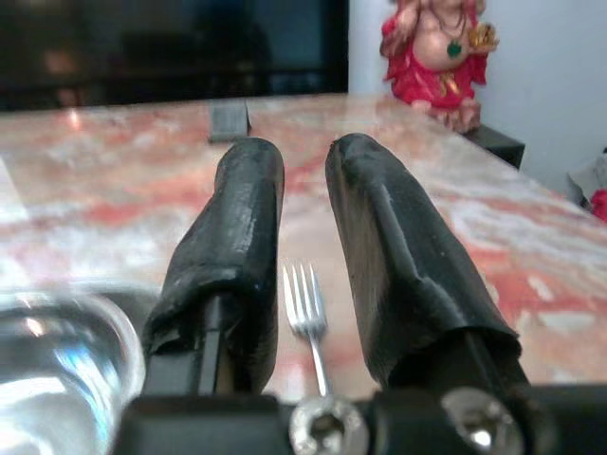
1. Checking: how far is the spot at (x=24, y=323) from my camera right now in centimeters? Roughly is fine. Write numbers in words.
Nineteen centimetres.
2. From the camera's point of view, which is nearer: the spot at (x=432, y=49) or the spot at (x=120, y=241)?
The spot at (x=120, y=241).
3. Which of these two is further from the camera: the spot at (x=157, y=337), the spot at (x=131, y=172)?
The spot at (x=131, y=172).
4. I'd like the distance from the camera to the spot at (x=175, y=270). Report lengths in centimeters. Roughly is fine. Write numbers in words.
Seven centimetres.
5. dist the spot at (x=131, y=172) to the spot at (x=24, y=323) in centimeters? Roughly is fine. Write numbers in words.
Thirty-four centimetres.
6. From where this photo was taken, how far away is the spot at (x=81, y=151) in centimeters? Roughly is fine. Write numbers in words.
Fifty-eight centimetres.
